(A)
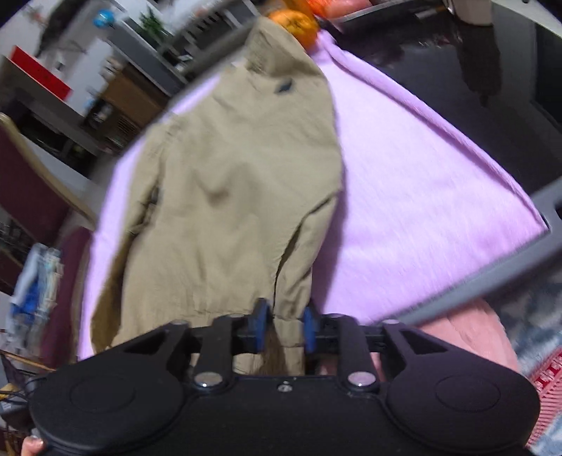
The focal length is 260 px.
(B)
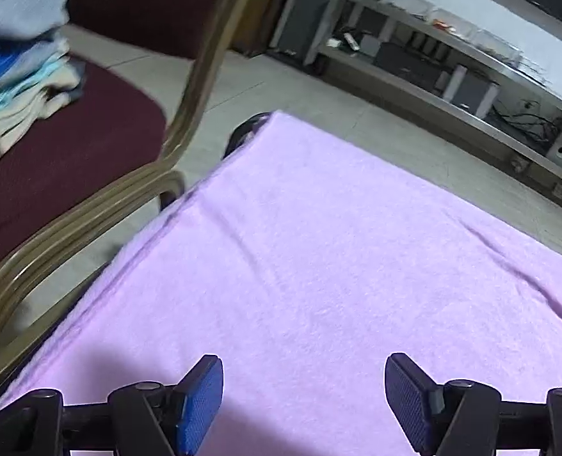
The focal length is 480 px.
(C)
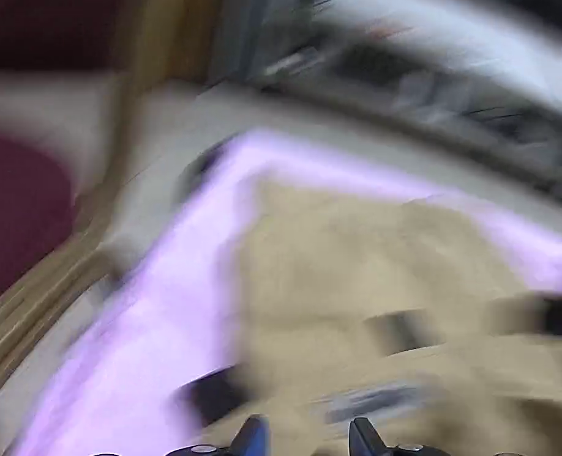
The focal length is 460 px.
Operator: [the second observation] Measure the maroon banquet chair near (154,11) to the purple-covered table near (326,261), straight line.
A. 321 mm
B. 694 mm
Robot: A.
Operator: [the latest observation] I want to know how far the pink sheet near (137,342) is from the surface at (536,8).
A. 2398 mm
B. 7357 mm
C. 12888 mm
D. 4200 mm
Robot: A.
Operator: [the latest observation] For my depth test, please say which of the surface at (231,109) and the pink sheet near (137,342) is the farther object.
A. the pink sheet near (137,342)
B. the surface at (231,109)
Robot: B.
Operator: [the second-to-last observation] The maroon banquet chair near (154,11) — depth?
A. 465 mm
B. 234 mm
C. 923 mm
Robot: A.
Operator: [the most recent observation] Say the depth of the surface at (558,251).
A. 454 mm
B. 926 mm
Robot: A.
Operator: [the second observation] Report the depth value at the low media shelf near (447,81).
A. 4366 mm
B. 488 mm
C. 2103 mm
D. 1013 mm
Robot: C.
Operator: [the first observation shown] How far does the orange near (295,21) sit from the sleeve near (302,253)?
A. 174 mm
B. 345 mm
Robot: B.
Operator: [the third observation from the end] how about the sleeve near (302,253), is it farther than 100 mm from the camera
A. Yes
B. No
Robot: A.
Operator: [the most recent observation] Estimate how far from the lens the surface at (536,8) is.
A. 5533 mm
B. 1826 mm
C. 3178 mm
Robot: B.
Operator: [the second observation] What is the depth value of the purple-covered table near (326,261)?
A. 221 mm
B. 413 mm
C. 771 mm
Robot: B.
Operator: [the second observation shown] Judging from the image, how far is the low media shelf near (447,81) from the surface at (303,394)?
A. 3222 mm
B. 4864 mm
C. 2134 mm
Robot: C.
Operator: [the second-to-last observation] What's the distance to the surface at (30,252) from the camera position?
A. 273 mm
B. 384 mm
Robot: A.
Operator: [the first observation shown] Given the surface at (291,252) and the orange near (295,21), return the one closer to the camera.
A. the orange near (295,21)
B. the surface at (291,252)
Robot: B.
